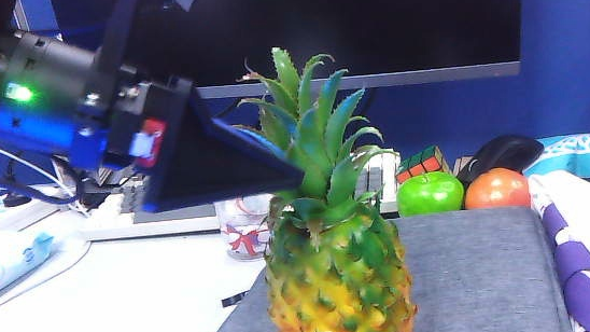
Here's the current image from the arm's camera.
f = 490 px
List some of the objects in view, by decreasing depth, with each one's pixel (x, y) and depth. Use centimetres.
- rubik's cube: [431, 158], 61.1 cm
- black computer mouse: [511, 152], 59.4 cm
- glass cup: [244, 229], 55.4 cm
- green apple: [438, 191], 54.7 cm

